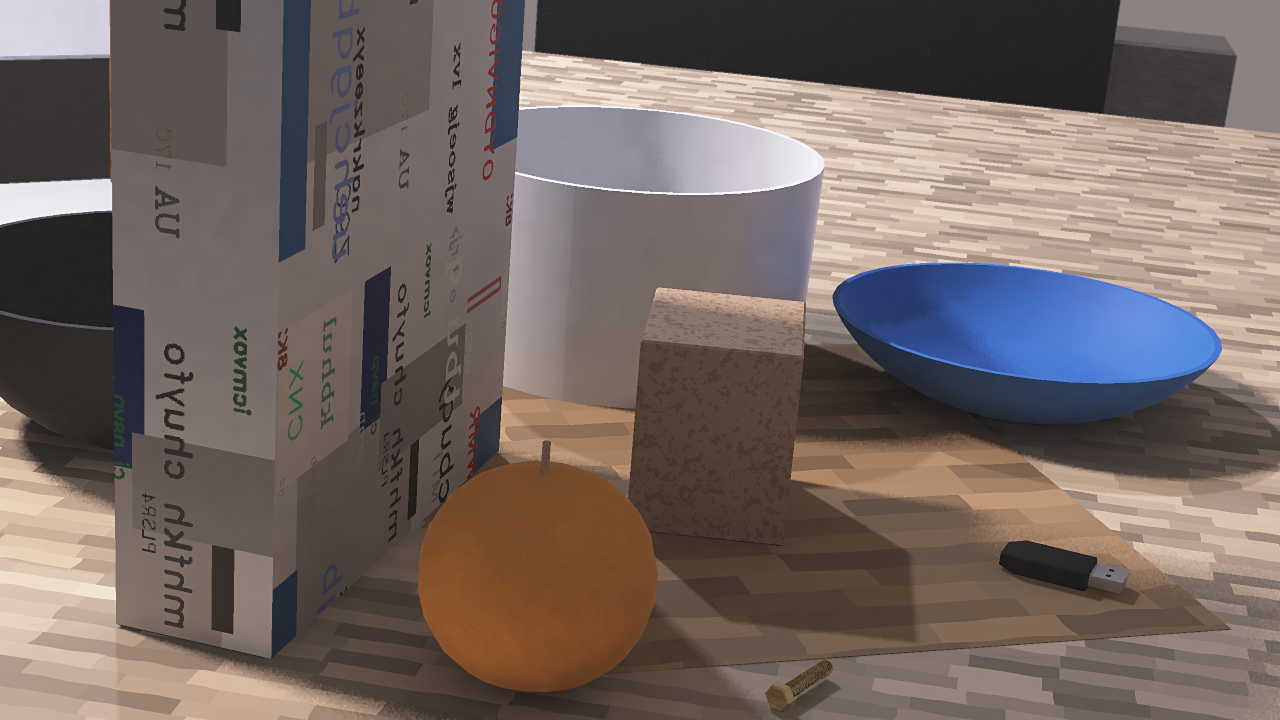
**Estimate the camera's range to the box seen at column 717, row 415.
(A) 0.71 m
(B) 1.38 m**
A

**How far does the bolt seen at column 796, row 686 lie from the point of view of this shot?
(A) 1.33 m
(B) 6.34 m
(C) 2.90 m
(D) 0.61 m**
D

**What's the depth to the plug seen at column 1061, row 567?
(A) 0.71 m
(B) 1.10 m**
A

**How far off is the bowl seen at column 1024, row 340 from whoever took this picture?
(A) 0.61 m
(B) 0.25 m
(C) 0.39 m
(D) 0.95 m**
D

